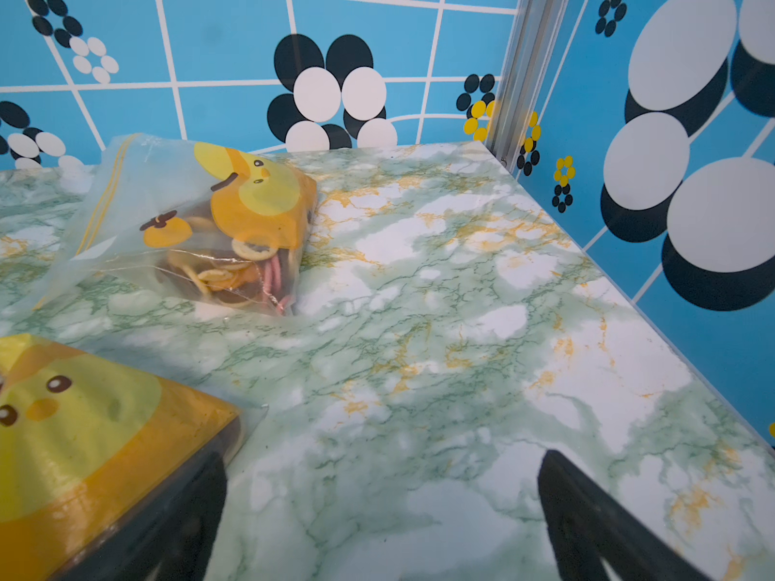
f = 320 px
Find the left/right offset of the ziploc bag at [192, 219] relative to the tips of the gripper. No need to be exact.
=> I'd say 0.13 m left.
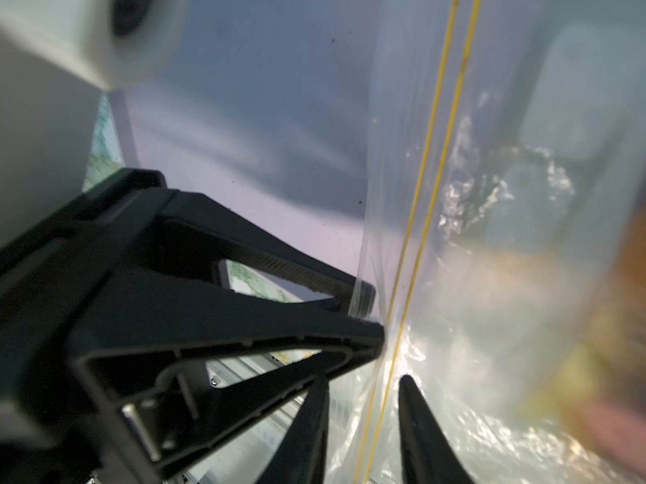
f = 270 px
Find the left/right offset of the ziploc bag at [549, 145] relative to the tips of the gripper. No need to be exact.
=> I'd say 0.07 m right.
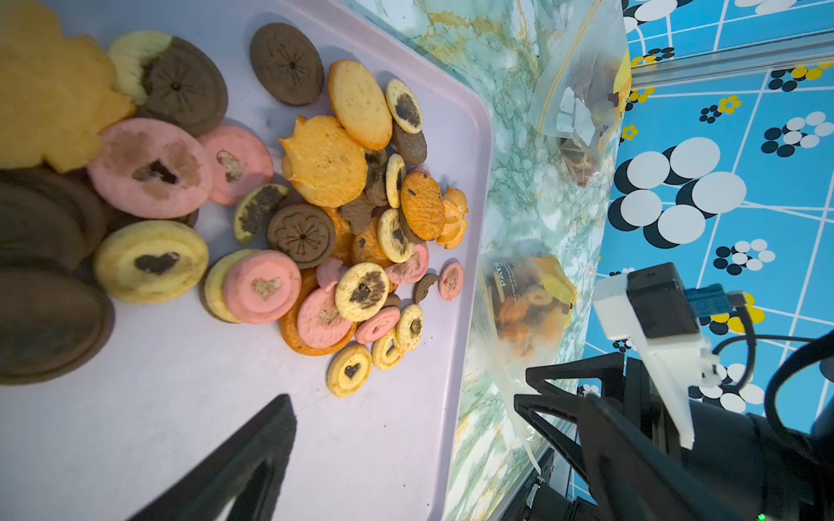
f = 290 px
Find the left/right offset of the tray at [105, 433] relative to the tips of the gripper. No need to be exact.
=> I'd say 0.12 m left.
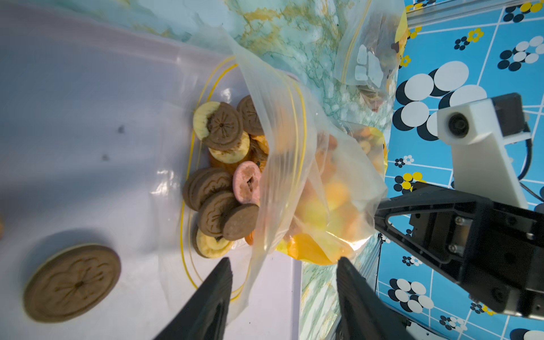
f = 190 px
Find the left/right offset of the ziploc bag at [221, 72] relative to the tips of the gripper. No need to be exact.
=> I'd say 0.04 m left.
